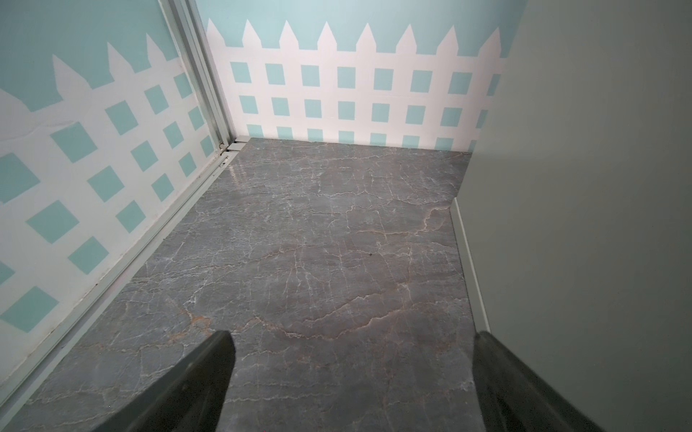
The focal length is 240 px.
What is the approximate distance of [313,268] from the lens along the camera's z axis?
243 millimetres

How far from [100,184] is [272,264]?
0.748ft

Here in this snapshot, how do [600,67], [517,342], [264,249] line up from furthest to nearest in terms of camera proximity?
1. [264,249]
2. [517,342]
3. [600,67]

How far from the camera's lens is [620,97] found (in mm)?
98

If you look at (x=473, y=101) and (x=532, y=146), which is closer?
(x=532, y=146)

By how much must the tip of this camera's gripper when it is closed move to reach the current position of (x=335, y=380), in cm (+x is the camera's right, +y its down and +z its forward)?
(-1.0, 6.6, 8.1)

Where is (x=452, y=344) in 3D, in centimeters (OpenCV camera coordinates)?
(8.2, 10.2, 19.4)

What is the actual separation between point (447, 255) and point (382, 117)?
26.5 cm

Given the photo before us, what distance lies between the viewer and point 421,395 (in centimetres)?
17.0

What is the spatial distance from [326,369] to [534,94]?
229 millimetres

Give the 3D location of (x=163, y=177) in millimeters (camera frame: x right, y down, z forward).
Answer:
(-281, -43, 362)

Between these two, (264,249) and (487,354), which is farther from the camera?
(264,249)

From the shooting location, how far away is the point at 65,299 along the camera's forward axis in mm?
255

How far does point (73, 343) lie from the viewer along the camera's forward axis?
0.193 metres

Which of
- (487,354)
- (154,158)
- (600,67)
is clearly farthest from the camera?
(154,158)

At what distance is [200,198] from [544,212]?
0.358 m

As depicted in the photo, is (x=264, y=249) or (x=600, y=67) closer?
(x=600, y=67)

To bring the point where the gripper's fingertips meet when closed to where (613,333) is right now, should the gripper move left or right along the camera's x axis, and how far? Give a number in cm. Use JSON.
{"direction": "right", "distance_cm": 10.2}

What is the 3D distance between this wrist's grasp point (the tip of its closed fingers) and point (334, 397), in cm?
10.4

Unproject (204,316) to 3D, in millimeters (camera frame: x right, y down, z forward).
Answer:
(-125, 87, 207)

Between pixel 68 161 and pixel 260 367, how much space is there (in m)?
0.282

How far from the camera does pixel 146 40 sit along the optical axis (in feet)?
1.043

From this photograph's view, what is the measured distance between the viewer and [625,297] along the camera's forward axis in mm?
90

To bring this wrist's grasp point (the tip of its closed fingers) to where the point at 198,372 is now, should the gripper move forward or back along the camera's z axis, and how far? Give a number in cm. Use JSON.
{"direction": "back", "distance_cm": 1.8}

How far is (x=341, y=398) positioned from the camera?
0.551 ft

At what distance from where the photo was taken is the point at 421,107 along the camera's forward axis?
16.09 inches

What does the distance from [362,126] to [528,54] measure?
0.295 meters
